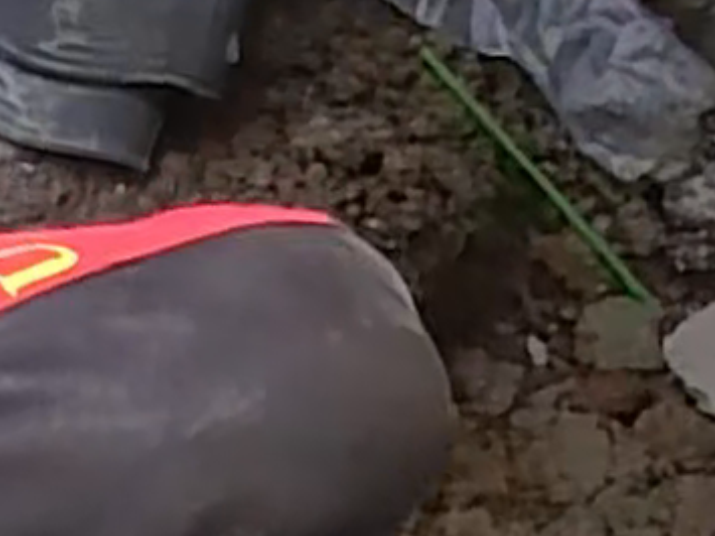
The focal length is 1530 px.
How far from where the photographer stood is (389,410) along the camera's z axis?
45.2cm

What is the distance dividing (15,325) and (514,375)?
1.985ft

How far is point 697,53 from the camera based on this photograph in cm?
105.6

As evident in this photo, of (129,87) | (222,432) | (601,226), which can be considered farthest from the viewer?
(601,226)

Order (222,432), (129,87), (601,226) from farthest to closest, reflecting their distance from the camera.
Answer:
(601,226), (129,87), (222,432)

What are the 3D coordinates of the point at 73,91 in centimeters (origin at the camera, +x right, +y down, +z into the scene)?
(-17.5, -10.9, 94.5)

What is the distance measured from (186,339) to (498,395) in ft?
1.90

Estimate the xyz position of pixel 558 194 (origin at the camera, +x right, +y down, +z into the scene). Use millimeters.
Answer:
(137, -50, 1036)

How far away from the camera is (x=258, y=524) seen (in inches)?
17.24

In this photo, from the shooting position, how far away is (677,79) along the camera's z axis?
1.03 m

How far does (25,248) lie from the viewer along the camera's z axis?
477 mm

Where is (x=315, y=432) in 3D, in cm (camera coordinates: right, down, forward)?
(-1.2, 4.7, 44.0)

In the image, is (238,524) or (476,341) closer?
(238,524)

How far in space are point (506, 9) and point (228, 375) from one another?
0.64 metres

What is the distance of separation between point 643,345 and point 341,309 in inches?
23.33

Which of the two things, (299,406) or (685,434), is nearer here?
(299,406)

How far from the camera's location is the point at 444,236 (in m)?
0.95

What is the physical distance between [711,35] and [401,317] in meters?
0.65

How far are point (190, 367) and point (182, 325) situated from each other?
0.046 feet

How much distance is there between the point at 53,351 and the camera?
44.8 centimetres

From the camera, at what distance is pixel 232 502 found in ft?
1.43

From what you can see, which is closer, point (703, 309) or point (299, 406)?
point (299, 406)

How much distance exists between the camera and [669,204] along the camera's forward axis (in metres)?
1.03
